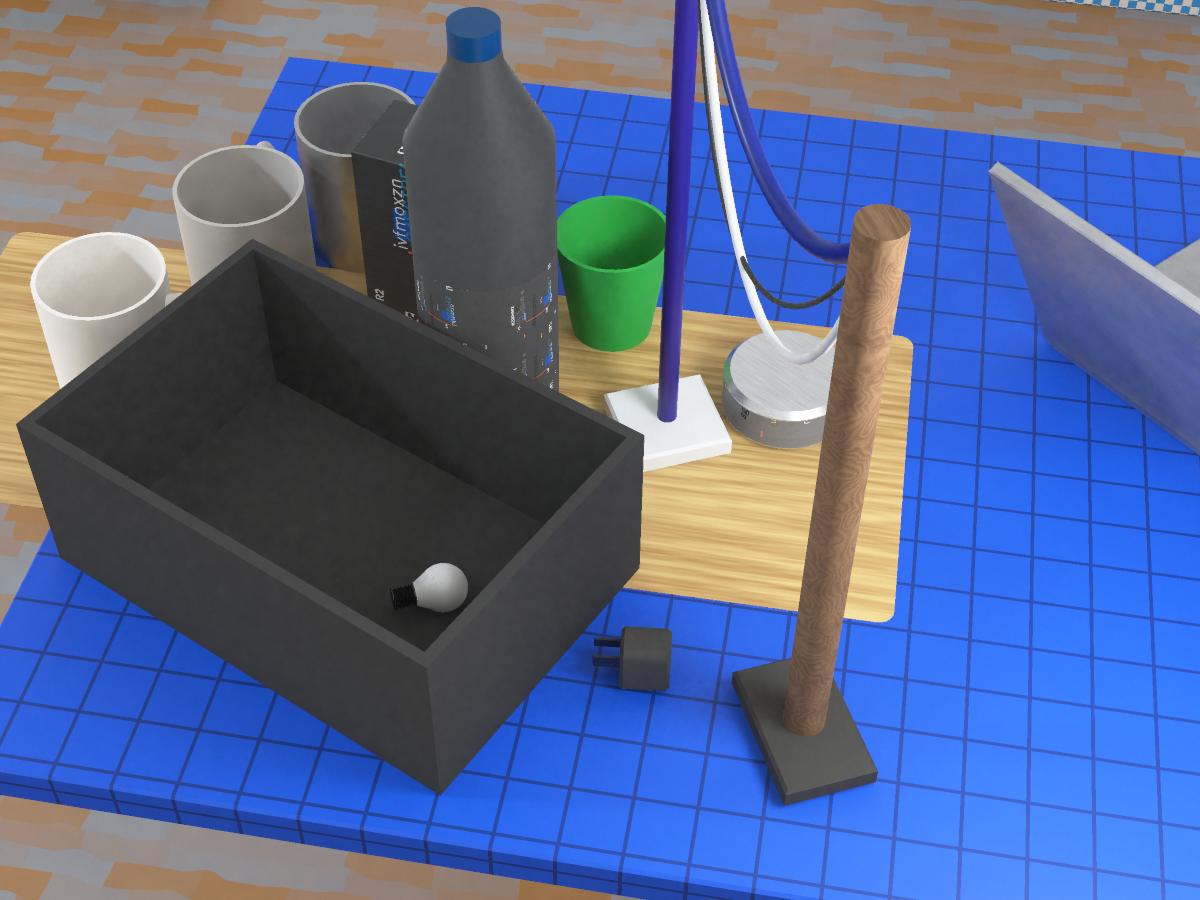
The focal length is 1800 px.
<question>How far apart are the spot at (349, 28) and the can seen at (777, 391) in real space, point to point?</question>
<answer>2.086 metres</answer>
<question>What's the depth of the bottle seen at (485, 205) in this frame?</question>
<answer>1.012 metres</answer>
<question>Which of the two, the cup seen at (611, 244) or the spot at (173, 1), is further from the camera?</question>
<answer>The spot at (173, 1)</answer>
